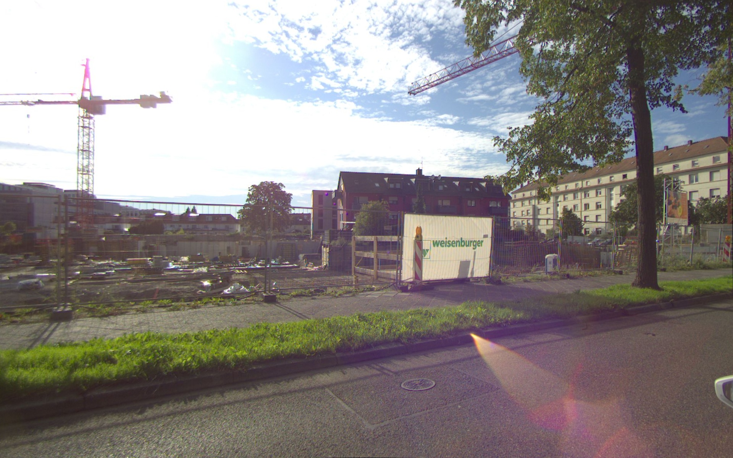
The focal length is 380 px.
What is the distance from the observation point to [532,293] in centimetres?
869

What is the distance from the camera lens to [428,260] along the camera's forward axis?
34.0ft

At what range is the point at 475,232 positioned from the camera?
11.2 m

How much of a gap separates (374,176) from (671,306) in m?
65.7

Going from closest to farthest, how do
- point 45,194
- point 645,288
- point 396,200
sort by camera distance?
point 45,194 → point 645,288 → point 396,200

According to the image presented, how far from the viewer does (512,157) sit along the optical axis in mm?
10536

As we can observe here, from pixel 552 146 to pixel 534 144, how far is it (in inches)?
65.0

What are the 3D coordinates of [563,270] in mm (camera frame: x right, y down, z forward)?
(6918, 1334, 13403)

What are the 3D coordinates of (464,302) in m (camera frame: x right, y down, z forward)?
(1.89, 1.36, 7.53)

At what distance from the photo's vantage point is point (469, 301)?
24.8 ft

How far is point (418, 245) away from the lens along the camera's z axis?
9.81 meters

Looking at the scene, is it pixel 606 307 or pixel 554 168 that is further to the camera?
pixel 554 168

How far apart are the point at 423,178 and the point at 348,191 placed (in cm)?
1474

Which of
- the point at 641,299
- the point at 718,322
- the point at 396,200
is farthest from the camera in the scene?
the point at 396,200

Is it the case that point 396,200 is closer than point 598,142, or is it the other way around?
point 598,142

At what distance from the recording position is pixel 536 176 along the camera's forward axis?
33.6 feet

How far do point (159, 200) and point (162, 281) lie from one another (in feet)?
75.1

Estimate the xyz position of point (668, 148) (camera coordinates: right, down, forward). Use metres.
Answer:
(62.04, -16.57, 78.03)

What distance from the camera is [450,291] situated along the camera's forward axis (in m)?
9.50

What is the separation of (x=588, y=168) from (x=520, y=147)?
8.00ft

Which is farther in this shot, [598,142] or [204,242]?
[204,242]

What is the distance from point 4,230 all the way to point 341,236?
140ft

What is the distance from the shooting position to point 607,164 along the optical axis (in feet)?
39.0
